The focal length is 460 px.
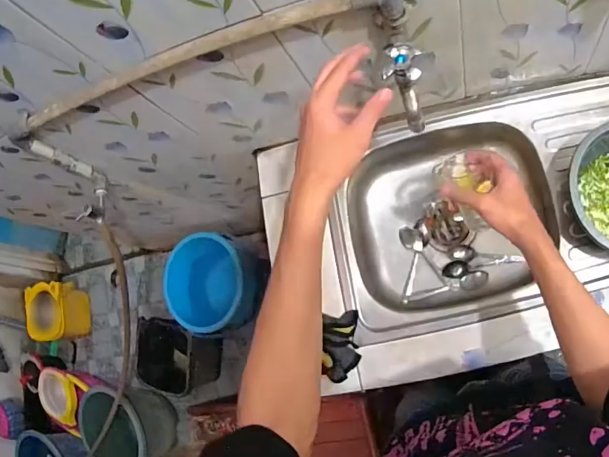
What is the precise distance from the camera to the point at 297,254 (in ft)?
1.409

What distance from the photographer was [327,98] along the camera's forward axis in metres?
0.443

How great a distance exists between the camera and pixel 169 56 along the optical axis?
571 millimetres

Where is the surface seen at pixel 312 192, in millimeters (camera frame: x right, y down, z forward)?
(8, -34, 439)

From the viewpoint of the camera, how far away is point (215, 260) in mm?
1389

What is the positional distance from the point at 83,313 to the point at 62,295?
21.7 cm

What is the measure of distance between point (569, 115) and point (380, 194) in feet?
1.372

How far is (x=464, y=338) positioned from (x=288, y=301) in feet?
1.440

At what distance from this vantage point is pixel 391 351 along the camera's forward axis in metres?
0.772

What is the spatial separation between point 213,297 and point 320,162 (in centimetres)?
104.2

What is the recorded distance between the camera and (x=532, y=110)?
782mm

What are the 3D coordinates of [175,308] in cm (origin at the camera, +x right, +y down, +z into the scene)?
(-42.6, 25.5, 142.3)

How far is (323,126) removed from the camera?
0.440m

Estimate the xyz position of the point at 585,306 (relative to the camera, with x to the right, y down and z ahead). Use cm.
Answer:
(28.7, 8.6, 40.5)

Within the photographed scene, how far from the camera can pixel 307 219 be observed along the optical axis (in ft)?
1.428

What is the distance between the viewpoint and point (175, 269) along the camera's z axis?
1.422 m

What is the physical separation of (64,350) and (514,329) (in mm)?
2059

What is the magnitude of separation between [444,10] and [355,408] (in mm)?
721
